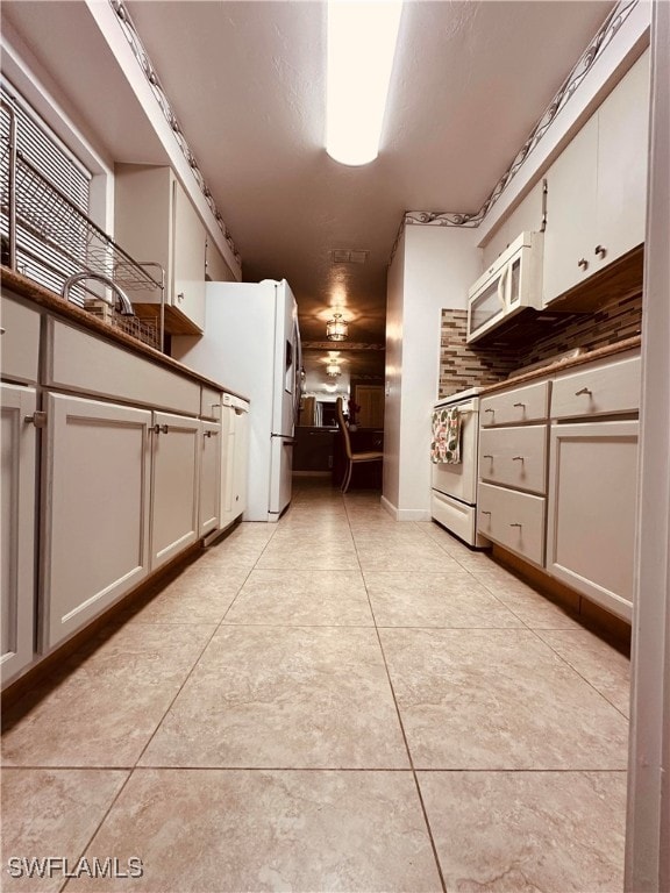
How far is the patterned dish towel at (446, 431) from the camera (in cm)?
247.7
